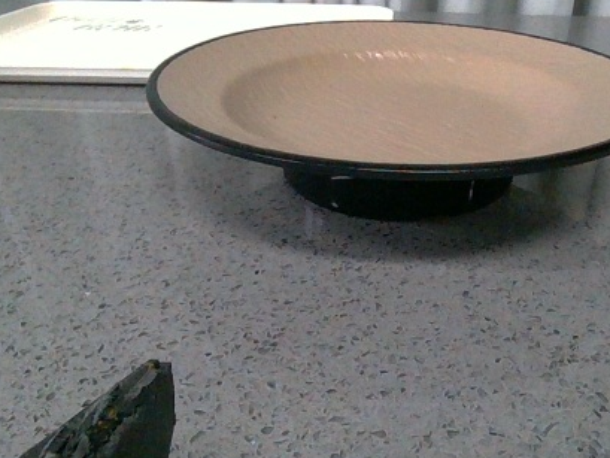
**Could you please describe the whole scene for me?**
A round, shallow beige dish with a black rim and a dark base sits on a grey speckled surface. Behind it on the left is part of a pale, flat tray-like object with faint markings. A dark, worn-looking piece pokes into view at the bottom left corner.

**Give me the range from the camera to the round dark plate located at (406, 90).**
13.0in

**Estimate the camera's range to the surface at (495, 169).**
7.3in

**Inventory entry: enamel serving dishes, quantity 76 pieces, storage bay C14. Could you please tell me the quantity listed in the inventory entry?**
76 pieces

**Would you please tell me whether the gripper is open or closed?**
I can't tell, because too little of the gripper is visible.

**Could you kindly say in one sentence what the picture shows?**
The picture shows a beige, black-rimmed round dish on a grey speckled countertop, with part of a pale tray-like object behind it.

